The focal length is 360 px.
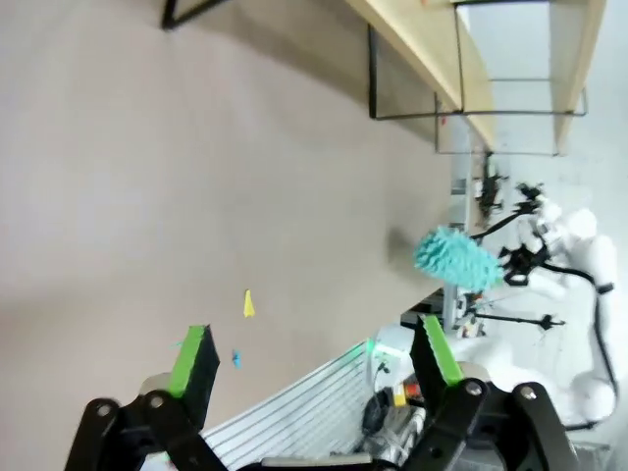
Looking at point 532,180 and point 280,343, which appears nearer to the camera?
point 280,343

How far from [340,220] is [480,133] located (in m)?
0.38

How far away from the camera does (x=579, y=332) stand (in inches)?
109.62

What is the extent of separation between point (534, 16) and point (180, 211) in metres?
2.80

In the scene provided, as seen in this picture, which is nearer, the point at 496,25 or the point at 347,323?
the point at 347,323

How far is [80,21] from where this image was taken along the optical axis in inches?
7.61

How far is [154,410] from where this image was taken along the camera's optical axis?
85 mm

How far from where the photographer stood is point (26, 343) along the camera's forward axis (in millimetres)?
189

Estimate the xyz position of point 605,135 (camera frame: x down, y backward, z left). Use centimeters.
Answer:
(-99.0, -243.5, -276.3)

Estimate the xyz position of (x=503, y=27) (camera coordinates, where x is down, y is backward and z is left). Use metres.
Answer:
(-1.583, -2.041, -1.415)

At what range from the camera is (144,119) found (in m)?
0.26

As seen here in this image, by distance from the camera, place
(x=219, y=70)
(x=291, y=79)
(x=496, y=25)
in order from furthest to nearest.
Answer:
(x=496, y=25) > (x=291, y=79) > (x=219, y=70)

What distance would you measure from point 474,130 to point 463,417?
66.8cm

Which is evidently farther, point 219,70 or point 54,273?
point 219,70

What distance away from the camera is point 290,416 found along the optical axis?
695mm

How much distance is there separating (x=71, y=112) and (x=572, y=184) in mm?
3682

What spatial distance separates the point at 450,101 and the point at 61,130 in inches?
18.56

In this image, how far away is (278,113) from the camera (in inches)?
15.53

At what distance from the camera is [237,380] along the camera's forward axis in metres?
0.37

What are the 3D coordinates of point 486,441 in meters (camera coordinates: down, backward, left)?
(0.064, -0.091, -0.055)

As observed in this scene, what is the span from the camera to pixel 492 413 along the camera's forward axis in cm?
8.7

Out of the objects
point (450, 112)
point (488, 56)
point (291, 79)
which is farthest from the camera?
point (488, 56)

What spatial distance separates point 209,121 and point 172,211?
0.09 metres
